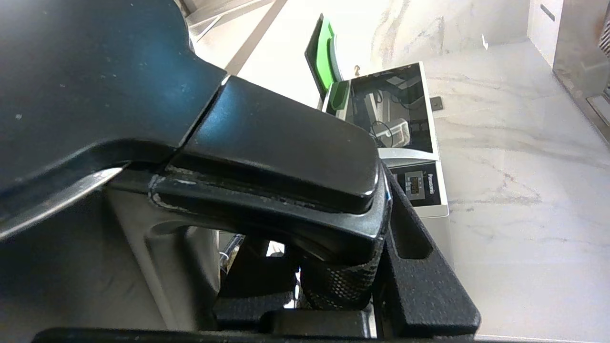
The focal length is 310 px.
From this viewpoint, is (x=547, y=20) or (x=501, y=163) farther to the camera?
(x=547, y=20)

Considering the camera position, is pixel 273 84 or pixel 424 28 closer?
pixel 273 84

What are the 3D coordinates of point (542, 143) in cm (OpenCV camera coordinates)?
(74.3, -10.6, 96.7)

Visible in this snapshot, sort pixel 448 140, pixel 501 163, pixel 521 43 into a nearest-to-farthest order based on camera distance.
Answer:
1. pixel 501 163
2. pixel 448 140
3. pixel 521 43

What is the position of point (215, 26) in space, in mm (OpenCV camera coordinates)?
(-344, -567, 1160)

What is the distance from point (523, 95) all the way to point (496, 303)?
31.95 inches

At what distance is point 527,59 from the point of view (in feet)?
4.180

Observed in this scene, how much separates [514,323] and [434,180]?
42.8 cm

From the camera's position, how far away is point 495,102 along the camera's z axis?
1168mm

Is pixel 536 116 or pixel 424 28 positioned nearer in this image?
pixel 536 116

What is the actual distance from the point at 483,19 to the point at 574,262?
1.135 meters

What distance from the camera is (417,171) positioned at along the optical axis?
560mm

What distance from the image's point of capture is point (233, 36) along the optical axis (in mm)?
970

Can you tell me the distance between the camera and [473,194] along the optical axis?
929 mm

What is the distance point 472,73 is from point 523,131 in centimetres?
43.7

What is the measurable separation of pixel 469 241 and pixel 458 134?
0.446 metres

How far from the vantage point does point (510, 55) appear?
4.389 ft

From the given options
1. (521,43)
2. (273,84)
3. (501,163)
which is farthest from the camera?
(521,43)

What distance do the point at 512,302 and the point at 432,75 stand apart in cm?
105.0

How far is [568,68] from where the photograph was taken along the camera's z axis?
3.571 ft

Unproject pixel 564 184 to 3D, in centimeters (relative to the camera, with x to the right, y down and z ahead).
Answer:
(71.5, 2.0, 85.2)

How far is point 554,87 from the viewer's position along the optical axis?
1.113 m

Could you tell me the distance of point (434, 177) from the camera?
21.19 inches
